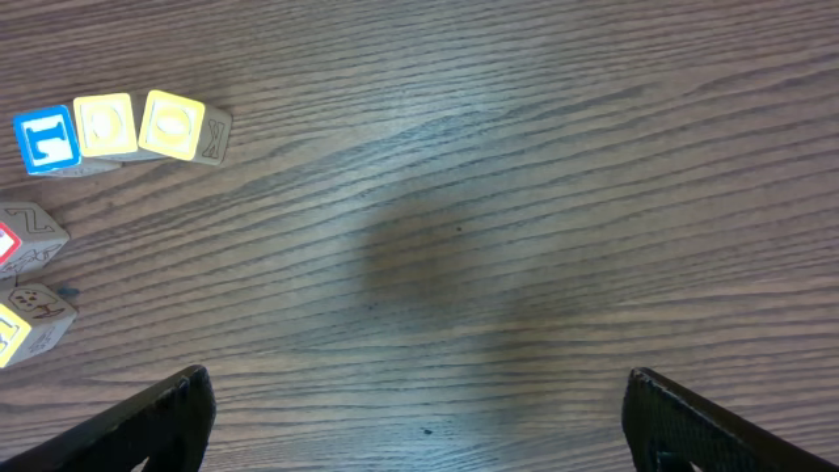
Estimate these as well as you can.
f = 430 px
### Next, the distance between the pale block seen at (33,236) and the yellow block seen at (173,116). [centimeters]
Around 10.7 cm.

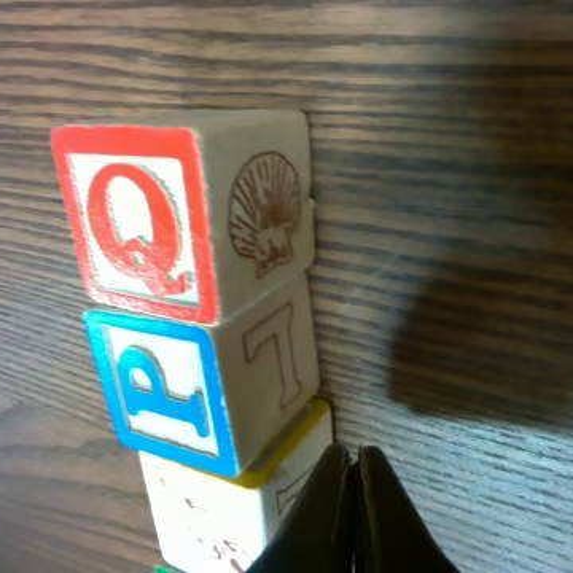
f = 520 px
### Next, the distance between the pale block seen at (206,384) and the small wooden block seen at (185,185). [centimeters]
Around 3.3 cm.

